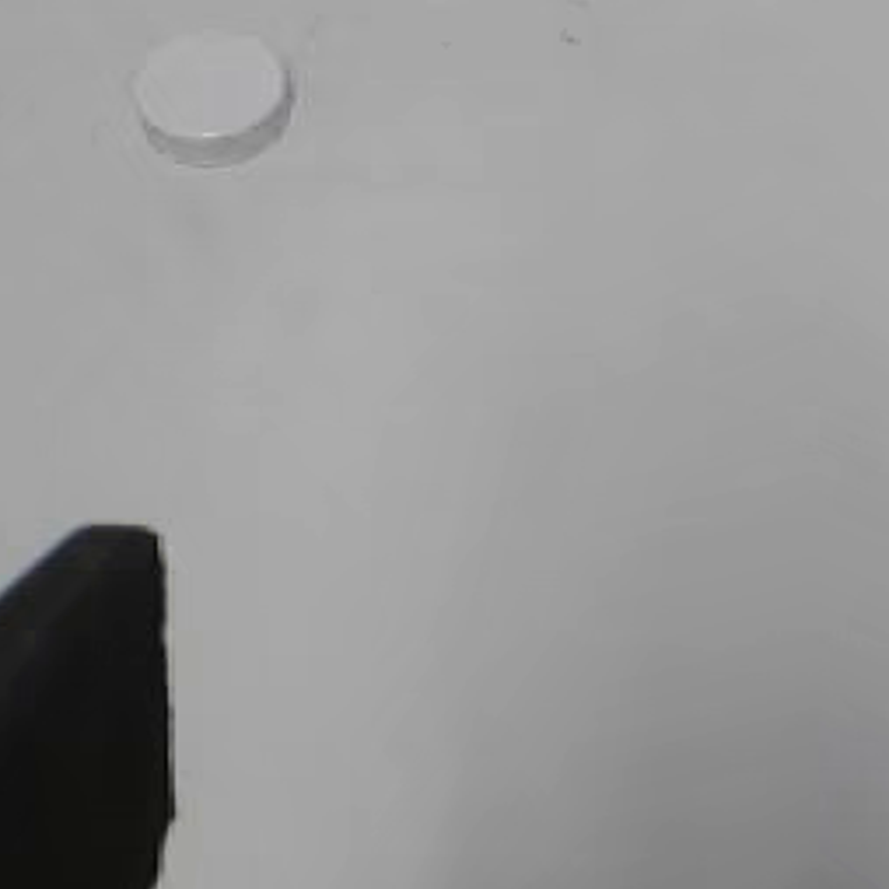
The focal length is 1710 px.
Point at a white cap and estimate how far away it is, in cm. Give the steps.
Position in the image: (211, 89)
Edges: (140, 108), (293, 89)
Size in pixels = sqrt((293 - 140)^2 + (108 - 89)^2) = 154 px
Real size: about 3.9 cm
Depth = focal length * real size / size in pixels = 1710 * 3.9 / 154 = 43.3 cm
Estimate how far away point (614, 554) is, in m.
0.37
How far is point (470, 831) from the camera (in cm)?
33.5
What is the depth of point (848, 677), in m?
0.36
